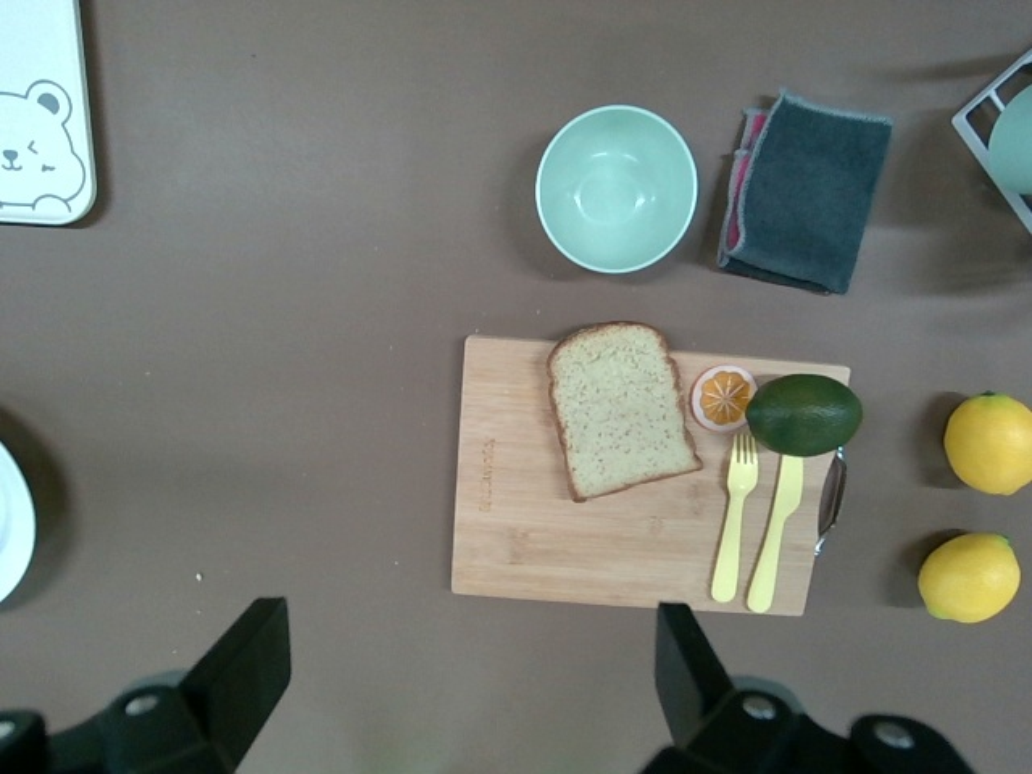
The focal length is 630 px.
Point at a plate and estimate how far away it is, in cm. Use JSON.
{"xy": [16, 500], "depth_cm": 53.4}
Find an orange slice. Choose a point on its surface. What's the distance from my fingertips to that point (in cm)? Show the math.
Where the fingertips would meet: pixel (479, 616), depth ~ 16.4 cm
Orange slice: pixel (726, 387), depth ~ 52.9 cm
Ahead = object depth - fingertip depth = 52.9 - 16.4 = 36.5 cm
Right of the fingertips ~ 18.6 cm
Down from the fingertips ~ -6.1 cm
Total distance = sqrt(ahead**2 + right**2 + down**2) = sqrt(36.5**2 + 18.6**2 + (-6.1)**2) = 41.4 cm
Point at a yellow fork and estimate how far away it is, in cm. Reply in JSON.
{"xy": [744, 471], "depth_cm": 53.9}
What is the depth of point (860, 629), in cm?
59.3
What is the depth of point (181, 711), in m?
0.107
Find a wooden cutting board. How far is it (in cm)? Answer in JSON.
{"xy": [636, 547], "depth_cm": 56.6}
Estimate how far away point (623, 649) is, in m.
0.598
